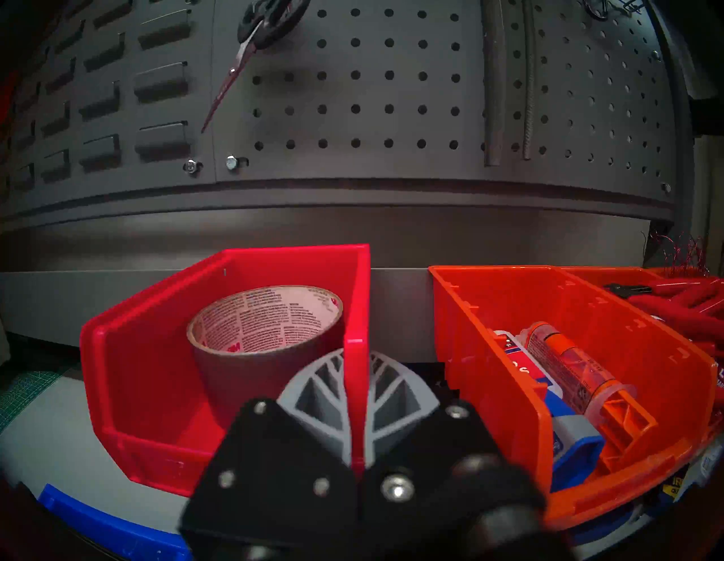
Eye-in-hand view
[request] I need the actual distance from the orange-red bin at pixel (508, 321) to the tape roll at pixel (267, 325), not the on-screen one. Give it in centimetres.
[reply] approximately 17.9 cm
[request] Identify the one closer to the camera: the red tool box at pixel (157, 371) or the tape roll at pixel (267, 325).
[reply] the red tool box
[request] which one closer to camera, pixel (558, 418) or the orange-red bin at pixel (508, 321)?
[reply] pixel (558, 418)
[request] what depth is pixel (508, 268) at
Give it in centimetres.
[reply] approximately 19.7 cm
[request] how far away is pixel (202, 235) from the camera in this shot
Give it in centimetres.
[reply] approximately 33.6 cm
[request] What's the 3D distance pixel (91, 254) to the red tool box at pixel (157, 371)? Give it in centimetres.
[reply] approximately 36.7 cm
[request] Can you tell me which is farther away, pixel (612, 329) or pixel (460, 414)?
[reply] pixel (612, 329)
